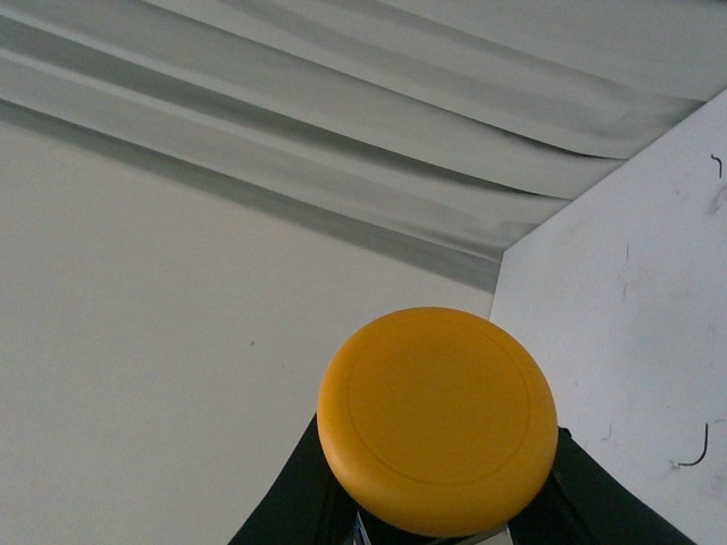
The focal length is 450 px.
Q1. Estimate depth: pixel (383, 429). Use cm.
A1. Close to 6.6 centimetres.

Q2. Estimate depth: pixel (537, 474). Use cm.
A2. Close to 6.5 centimetres.

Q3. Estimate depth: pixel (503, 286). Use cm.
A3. Close to 85.7 centimetres.

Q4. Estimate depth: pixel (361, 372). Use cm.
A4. Close to 7.1 centimetres.

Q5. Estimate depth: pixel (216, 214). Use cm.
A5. Close to 86.8 centimetres.

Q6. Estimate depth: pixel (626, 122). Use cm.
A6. Close to 50.7 centimetres.

